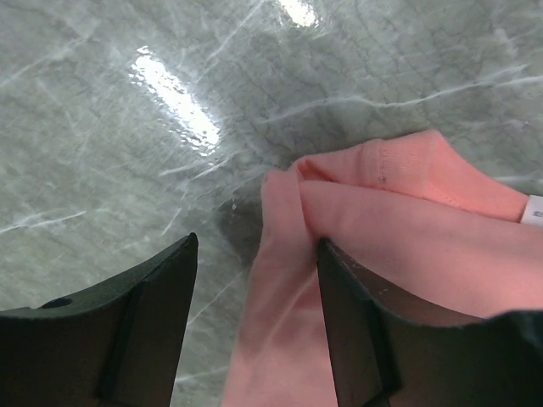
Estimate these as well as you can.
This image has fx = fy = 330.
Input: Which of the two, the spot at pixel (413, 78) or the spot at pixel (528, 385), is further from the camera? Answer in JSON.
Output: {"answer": "spot at pixel (413, 78)"}
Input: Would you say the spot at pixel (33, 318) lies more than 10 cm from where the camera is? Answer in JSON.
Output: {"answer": false}
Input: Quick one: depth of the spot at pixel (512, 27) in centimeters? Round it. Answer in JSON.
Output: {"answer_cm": 13}
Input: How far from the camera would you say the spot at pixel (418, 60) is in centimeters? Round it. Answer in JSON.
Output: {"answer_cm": 14}
